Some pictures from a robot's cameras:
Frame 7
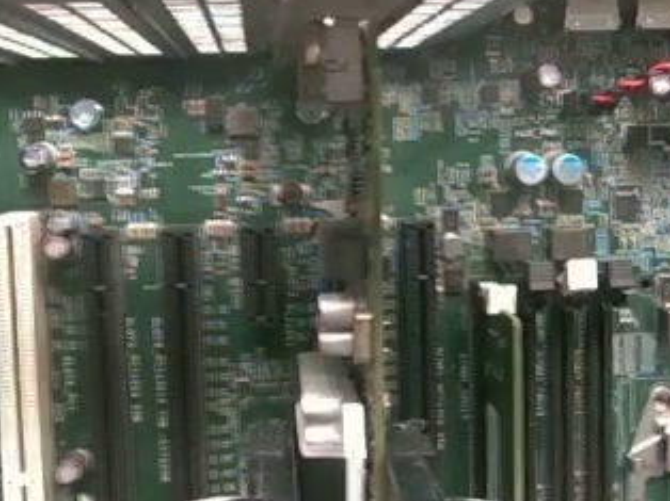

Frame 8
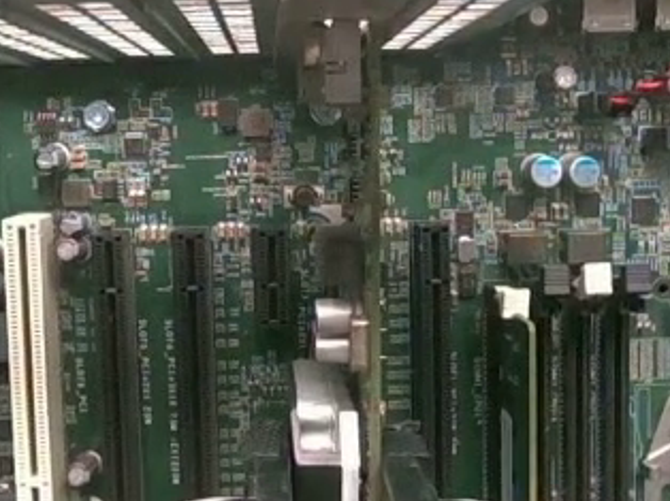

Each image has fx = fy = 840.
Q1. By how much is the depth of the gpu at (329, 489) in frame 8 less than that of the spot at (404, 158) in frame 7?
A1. 79mm

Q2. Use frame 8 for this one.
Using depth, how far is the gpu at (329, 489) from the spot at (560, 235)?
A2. 110mm

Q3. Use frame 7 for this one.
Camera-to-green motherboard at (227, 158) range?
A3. 217mm

